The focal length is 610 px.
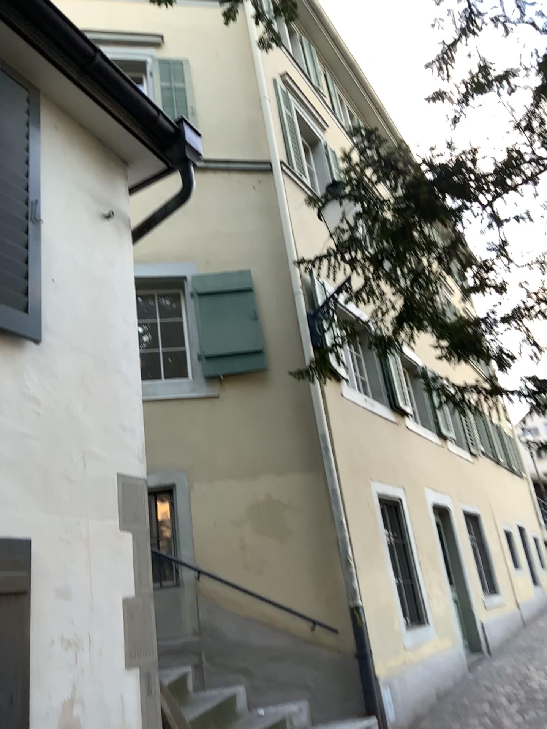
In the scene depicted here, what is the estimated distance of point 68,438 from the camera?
3.00m

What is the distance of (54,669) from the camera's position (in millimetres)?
2520

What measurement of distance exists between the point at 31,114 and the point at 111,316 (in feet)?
3.95

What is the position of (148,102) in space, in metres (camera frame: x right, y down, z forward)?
(-0.84, -1.72, 4.03)

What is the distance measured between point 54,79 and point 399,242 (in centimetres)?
225

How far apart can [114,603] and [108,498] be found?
1.66 ft

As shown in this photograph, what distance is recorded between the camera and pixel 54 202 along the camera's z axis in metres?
3.46

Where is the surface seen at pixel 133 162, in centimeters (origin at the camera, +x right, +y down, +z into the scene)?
(-98, -140, 427)

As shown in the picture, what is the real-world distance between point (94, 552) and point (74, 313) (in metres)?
1.27

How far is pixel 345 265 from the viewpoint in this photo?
3.02 m

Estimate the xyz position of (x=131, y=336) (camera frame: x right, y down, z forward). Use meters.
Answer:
(-0.87, -0.16, 3.70)

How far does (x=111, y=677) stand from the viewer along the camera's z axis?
2.78 meters

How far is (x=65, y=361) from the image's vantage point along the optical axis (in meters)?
3.15

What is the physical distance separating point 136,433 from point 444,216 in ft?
6.69

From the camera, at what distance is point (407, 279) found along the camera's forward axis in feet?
10.2

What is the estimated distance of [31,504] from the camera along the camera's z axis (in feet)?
8.81

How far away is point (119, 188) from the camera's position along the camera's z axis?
416cm
